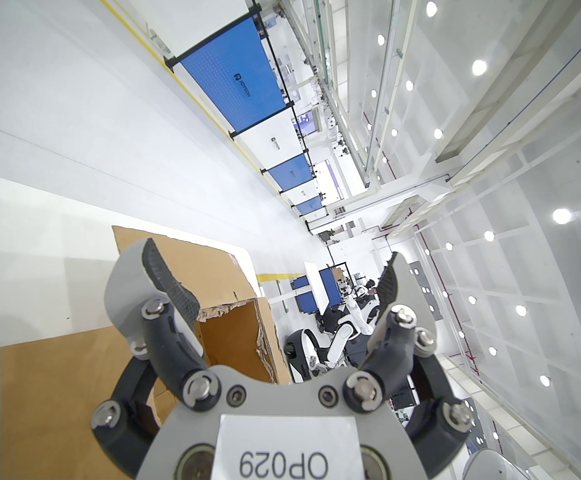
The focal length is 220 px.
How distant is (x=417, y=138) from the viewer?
17.435ft

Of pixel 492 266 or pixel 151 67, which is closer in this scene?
pixel 151 67

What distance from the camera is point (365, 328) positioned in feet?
7.452

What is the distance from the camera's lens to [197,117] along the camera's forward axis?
2.572 metres

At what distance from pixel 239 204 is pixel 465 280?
703.0 centimetres

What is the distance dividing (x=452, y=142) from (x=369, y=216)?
346.1 cm

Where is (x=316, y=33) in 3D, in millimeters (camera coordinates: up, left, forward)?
(6925, -1106, 6735)

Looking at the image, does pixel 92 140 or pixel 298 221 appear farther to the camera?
pixel 298 221

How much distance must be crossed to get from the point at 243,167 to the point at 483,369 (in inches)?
364.79

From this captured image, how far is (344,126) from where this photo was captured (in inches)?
283.73

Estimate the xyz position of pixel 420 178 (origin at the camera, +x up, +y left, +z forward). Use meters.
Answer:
(1.670, -3.457, 5.340)

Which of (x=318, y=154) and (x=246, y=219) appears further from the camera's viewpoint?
(x=318, y=154)

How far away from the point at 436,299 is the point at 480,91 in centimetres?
674.1

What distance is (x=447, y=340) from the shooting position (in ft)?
24.312

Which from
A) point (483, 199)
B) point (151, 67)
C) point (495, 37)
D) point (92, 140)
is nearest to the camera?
point (92, 140)

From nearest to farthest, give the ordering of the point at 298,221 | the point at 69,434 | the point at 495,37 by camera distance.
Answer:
1. the point at 69,434
2. the point at 495,37
3. the point at 298,221

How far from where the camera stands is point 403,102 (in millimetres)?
5339

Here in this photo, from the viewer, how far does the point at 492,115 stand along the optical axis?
11.497ft

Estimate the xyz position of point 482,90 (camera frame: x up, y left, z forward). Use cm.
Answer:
(238.1, -308.4, 303.9)

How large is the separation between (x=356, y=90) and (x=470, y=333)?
349.35 inches

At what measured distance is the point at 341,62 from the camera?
22.867 feet

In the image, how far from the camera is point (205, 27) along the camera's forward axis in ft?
6.793

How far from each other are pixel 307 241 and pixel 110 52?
245.58 inches
